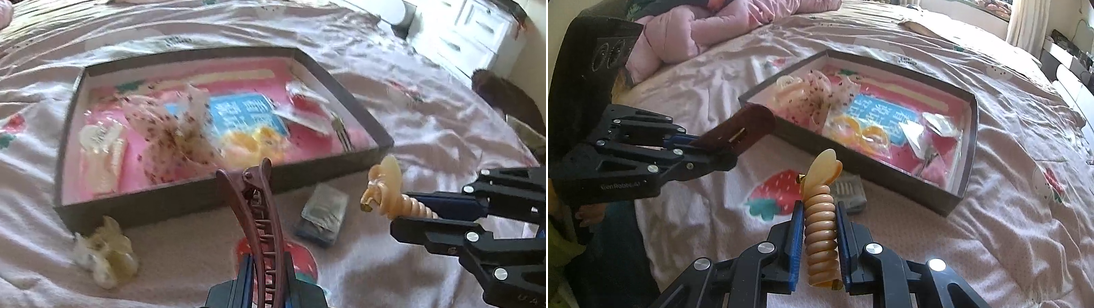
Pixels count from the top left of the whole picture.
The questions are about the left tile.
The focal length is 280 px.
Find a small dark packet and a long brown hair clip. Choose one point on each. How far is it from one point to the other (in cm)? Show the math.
Small dark packet: at (321, 215), depth: about 20.3 cm
Long brown hair clip: at (279, 266), depth: about 9.4 cm
Offset across the image: about 3.8 cm
Depth offset = 20.3 - 9.4 = 10.9 cm
Straight-line distance = sqrt(offset across the image^2 + depth offset^2) = sqrt(3.8^2 + 10.9^2) = 11.5 cm
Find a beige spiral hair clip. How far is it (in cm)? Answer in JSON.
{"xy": [390, 194], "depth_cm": 14.3}
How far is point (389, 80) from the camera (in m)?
0.424
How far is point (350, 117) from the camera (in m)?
0.304
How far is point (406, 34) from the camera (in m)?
1.256
